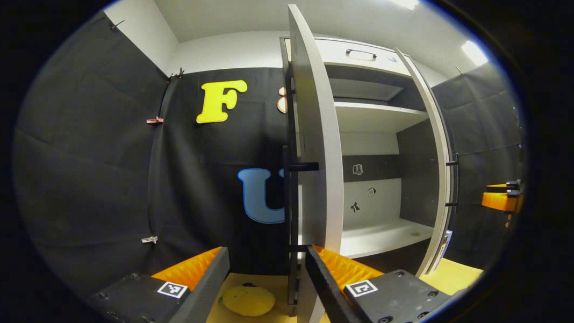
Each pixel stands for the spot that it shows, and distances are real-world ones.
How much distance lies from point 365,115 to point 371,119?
0.047 metres

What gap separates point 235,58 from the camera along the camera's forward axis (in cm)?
95.8

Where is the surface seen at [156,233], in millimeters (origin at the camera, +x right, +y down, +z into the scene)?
(-661, 422, 620)

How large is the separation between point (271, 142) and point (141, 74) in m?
0.841

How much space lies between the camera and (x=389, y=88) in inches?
22.45

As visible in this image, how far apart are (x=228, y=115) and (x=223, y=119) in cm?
3.7

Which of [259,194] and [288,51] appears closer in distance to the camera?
[288,51]

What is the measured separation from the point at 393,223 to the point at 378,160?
0.321 metres

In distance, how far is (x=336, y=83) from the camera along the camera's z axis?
22.84 inches

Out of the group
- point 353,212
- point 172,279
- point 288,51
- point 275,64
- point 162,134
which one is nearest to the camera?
point 172,279

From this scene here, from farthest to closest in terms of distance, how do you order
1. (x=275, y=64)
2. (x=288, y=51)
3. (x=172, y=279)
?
(x=275, y=64) > (x=288, y=51) > (x=172, y=279)

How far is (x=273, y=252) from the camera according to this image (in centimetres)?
80.4

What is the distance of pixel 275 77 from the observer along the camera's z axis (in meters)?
0.957

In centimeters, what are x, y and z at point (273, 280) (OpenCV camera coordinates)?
(-5.0, 71.9, 70.9)

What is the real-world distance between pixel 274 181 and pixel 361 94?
632 mm

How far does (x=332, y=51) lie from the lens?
452 mm

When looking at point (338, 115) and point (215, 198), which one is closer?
point (338, 115)

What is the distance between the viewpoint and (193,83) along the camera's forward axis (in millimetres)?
838

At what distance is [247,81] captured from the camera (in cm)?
91.6

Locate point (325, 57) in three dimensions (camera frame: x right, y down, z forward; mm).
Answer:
(135, -378, 450)

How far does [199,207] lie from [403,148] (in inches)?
40.45

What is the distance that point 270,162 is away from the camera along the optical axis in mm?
868

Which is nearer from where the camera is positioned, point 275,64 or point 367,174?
point 367,174
